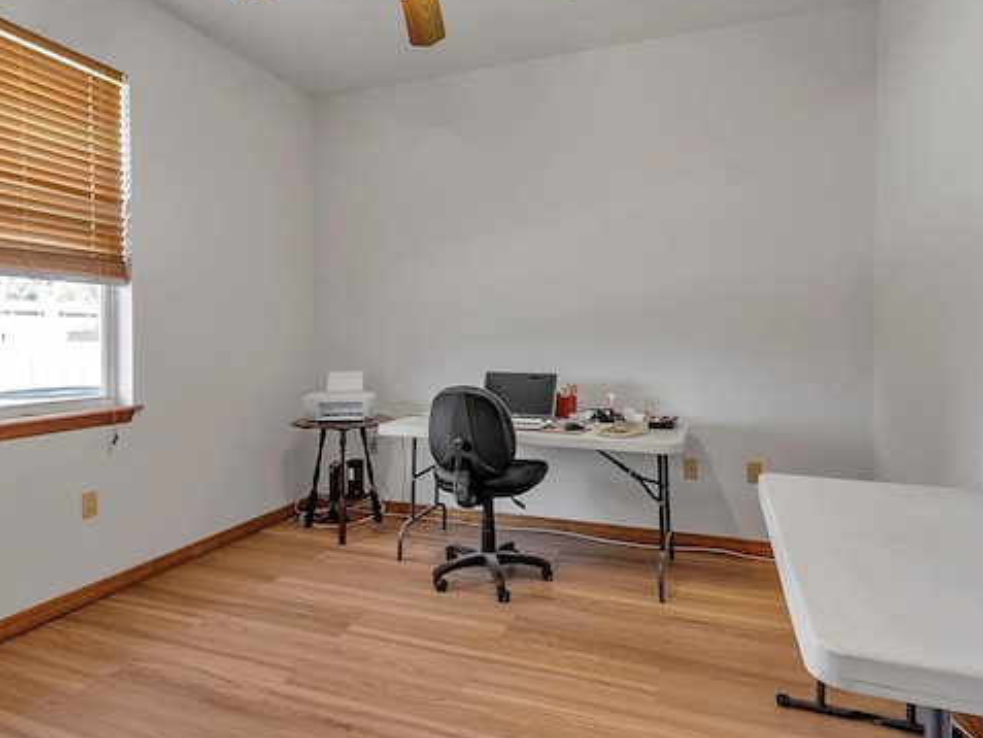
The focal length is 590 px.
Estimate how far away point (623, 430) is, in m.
2.723
